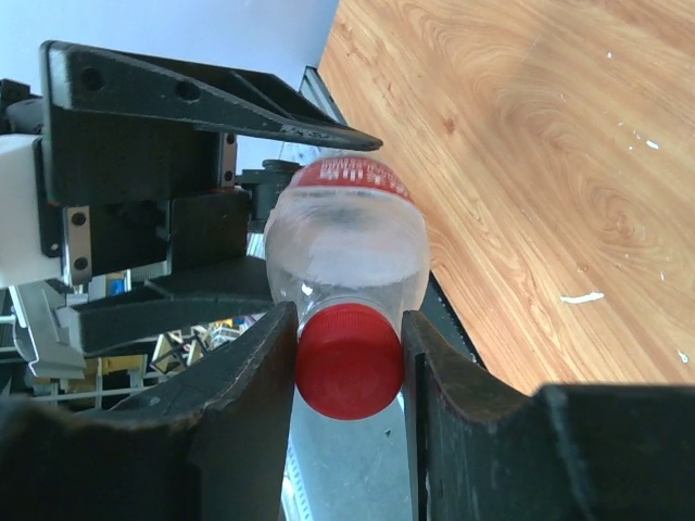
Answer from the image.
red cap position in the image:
column 348, row 378
